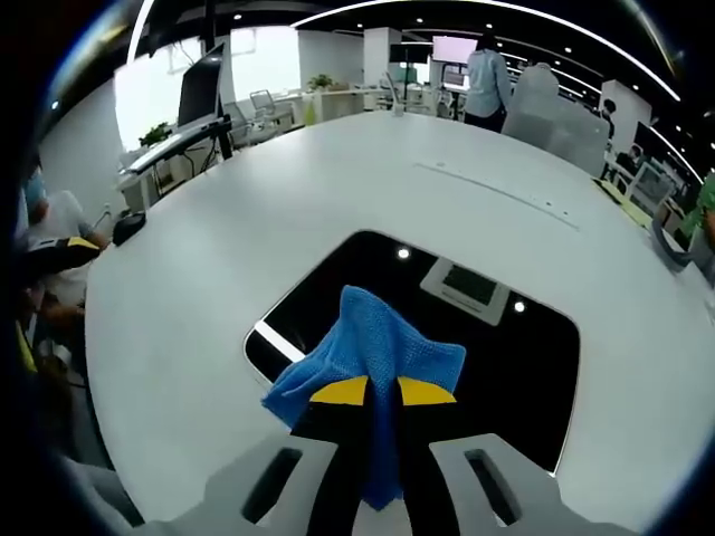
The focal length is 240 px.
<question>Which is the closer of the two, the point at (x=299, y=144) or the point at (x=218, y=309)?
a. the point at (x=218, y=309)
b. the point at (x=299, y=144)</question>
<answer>a</answer>
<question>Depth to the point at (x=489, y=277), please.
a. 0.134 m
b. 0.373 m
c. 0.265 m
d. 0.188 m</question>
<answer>d</answer>
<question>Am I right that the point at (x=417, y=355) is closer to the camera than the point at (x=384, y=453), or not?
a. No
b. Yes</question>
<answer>a</answer>
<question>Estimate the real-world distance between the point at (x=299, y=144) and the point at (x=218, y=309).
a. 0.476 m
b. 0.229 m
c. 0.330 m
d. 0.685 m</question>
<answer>a</answer>
